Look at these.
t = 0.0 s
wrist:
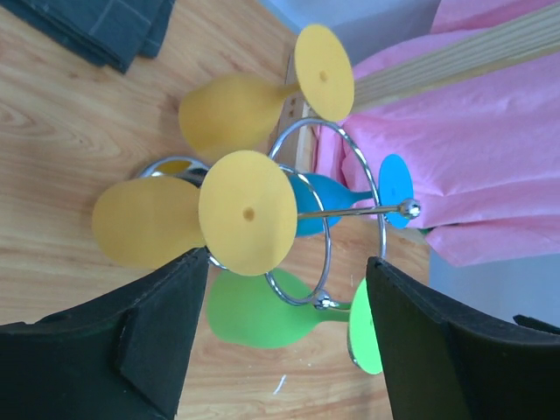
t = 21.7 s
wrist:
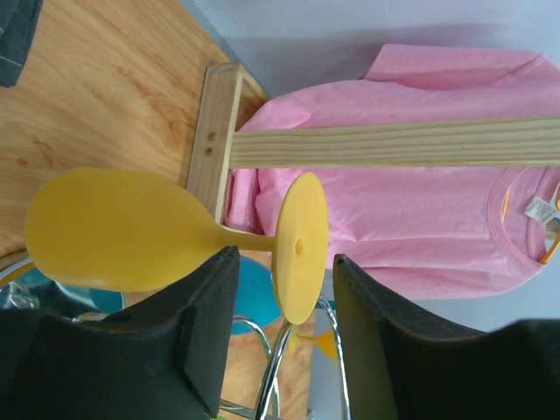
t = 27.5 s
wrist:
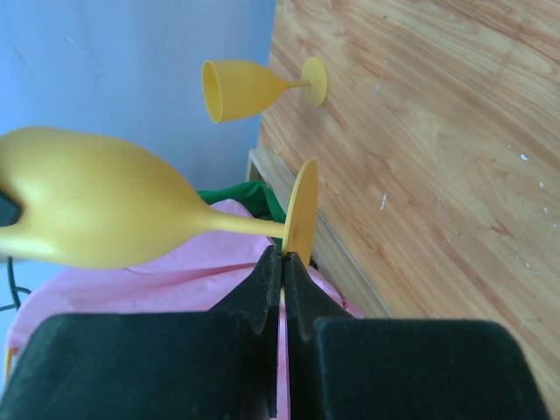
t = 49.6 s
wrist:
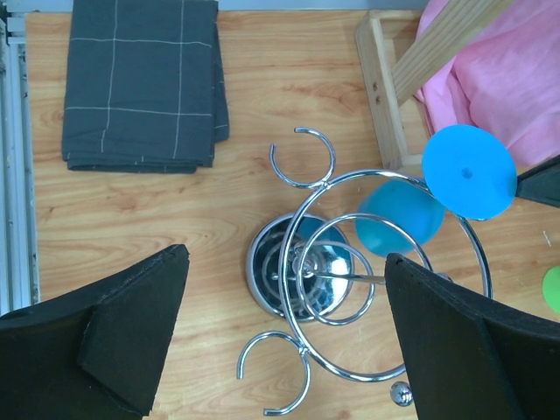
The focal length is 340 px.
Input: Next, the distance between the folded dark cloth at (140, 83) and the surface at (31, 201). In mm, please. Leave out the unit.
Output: 205
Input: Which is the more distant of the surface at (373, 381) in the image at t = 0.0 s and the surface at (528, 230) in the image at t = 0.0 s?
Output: surface at (373, 381) in the image at t = 0.0 s
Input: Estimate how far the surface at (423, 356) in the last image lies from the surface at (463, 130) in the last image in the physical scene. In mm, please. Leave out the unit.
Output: 212
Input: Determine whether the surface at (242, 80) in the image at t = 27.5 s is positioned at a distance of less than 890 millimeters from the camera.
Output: Yep.
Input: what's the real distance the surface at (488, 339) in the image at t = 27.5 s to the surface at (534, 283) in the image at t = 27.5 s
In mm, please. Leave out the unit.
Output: 340
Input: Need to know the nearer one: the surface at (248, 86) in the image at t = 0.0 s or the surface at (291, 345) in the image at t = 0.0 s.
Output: surface at (248, 86) in the image at t = 0.0 s
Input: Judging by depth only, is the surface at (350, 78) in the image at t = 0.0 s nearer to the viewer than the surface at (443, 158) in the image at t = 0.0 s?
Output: Yep.
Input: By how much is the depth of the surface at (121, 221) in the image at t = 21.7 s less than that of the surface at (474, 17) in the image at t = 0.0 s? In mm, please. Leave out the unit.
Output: 320
